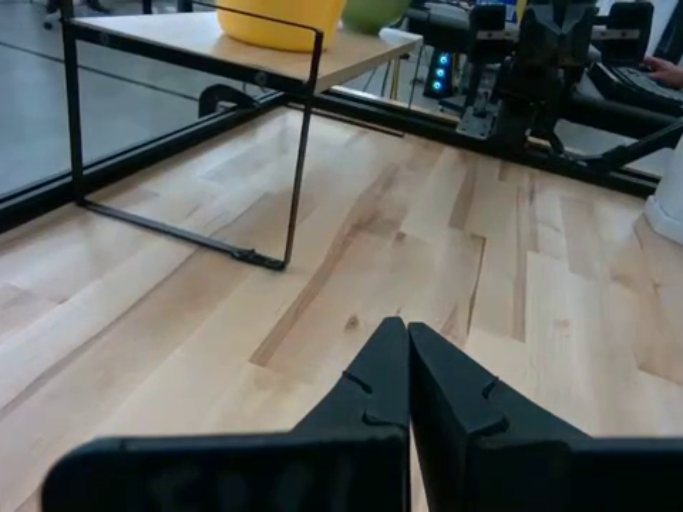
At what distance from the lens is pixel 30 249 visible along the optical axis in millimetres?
375

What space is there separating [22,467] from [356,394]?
23.7 centimetres

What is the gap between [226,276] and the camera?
394mm

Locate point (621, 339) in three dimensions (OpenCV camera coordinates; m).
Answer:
(0.265, 0.079, 0.417)

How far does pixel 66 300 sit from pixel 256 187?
0.883 ft

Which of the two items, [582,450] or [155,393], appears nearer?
[582,450]

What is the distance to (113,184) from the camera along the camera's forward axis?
0.506 meters

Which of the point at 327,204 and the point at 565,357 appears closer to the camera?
the point at 565,357

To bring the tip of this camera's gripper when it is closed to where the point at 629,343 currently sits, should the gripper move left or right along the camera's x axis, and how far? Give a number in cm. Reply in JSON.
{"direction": "right", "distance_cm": 25.4}

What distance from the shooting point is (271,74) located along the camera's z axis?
346mm

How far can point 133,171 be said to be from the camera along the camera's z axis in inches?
21.00

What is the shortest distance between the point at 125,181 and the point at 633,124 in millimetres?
772

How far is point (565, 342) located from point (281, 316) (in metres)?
0.253

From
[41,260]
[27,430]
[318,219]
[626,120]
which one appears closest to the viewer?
[27,430]

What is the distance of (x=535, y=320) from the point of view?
42.0 cm

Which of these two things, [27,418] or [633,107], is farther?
[633,107]

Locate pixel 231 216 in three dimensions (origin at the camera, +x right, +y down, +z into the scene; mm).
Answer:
(-114, -41, 489)

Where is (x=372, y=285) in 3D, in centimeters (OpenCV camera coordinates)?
(2.8, 2.6, 41.7)

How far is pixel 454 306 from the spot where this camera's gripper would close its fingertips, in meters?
0.323

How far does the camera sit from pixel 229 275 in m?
0.397

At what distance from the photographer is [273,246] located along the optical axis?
17.77 inches

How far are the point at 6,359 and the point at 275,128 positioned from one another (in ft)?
1.707

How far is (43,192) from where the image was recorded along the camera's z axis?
1.389 ft

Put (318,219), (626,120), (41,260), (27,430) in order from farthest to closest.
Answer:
1. (626,120)
2. (318,219)
3. (41,260)
4. (27,430)

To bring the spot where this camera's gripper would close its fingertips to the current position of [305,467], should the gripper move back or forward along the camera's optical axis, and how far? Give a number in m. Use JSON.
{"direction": "back", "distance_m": 0.072}

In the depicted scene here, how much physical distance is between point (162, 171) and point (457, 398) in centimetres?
54.8

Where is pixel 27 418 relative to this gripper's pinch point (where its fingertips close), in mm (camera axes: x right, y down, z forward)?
(-183, 67, 144)
